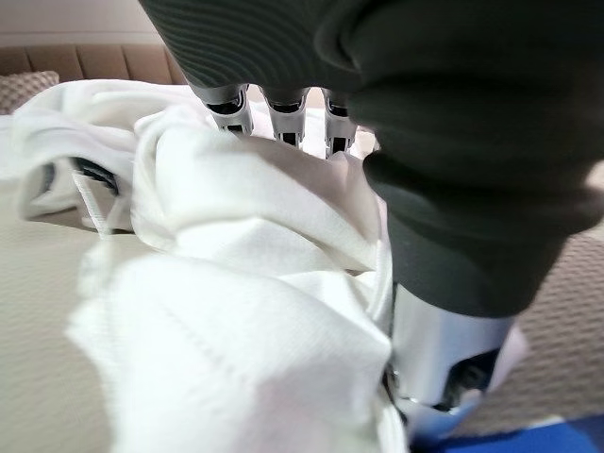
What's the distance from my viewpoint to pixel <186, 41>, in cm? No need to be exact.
8 centimeters

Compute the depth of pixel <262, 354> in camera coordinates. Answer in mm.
78 millimeters

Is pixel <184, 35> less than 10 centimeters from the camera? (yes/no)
yes

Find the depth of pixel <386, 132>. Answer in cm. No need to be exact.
7 centimeters

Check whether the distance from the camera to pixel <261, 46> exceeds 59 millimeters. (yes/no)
yes

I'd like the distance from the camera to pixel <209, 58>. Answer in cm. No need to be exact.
8 centimeters

